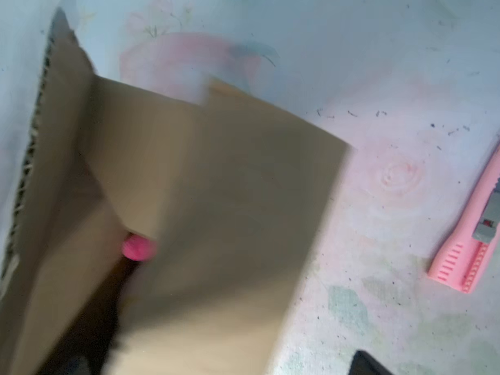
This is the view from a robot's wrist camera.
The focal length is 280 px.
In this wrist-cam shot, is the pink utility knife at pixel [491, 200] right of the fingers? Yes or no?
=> Yes
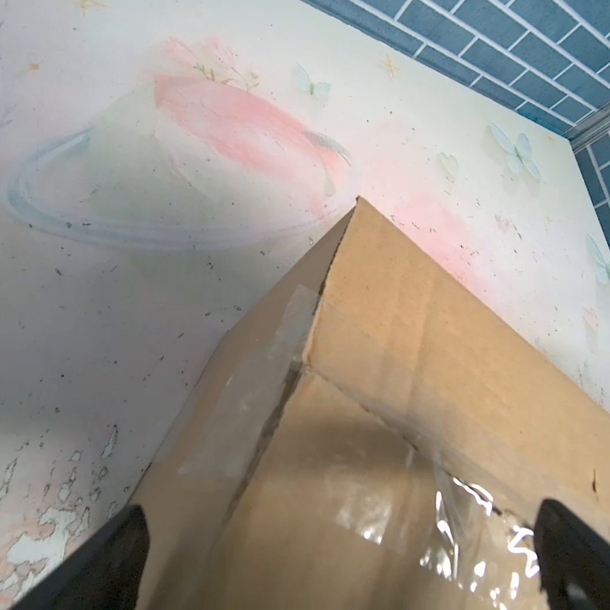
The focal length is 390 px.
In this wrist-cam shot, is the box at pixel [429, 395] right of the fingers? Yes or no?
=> Yes
